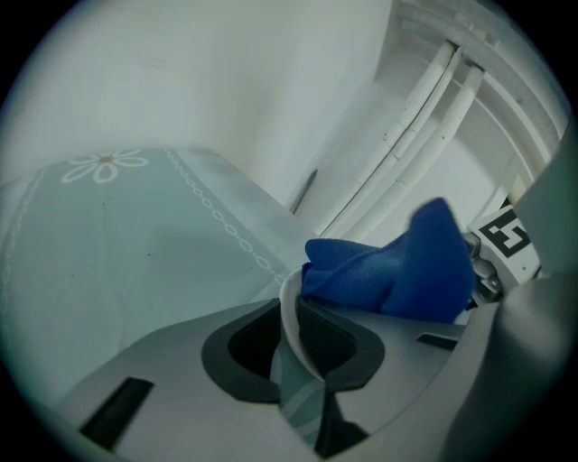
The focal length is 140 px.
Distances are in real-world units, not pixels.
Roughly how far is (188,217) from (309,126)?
63.4 cm

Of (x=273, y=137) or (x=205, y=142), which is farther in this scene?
(x=273, y=137)

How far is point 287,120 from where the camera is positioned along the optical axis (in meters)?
0.417

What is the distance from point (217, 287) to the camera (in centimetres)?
11.4

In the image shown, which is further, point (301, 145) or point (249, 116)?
point (301, 145)

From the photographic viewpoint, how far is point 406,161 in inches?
18.30

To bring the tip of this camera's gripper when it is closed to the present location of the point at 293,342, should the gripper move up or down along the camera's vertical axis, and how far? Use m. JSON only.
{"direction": "down", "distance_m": 0.029}

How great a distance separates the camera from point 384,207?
58.0cm

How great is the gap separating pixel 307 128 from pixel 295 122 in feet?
0.341

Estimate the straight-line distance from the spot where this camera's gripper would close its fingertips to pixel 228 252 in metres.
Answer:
0.089

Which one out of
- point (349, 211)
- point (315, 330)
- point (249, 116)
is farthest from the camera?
point (349, 211)

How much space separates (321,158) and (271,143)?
50.2 cm

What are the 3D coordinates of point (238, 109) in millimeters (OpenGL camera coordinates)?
(-132, 320, -271)

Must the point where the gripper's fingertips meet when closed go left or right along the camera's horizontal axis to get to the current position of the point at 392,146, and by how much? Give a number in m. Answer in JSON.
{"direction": "right", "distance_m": 0.452}

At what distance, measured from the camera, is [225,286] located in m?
0.118

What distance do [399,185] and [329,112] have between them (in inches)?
19.20

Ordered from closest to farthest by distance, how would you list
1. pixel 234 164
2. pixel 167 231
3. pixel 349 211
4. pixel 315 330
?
1. pixel 315 330
2. pixel 167 231
3. pixel 234 164
4. pixel 349 211

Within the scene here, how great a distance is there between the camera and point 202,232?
0.472 ft

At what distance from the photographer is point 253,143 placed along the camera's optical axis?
0.390 m

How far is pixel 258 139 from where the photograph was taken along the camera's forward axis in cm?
39.6

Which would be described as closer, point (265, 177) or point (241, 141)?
point (241, 141)

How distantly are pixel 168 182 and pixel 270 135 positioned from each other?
15.21 inches

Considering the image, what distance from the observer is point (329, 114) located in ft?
1.784

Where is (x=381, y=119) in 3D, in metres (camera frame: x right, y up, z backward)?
(0.493, 0.607, -0.521)

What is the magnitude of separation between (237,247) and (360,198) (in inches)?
25.68

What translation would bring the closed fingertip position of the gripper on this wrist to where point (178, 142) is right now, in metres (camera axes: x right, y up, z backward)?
(-0.257, 0.256, -0.111)

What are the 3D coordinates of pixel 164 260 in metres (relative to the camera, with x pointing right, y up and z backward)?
(-0.118, -0.027, -0.101)
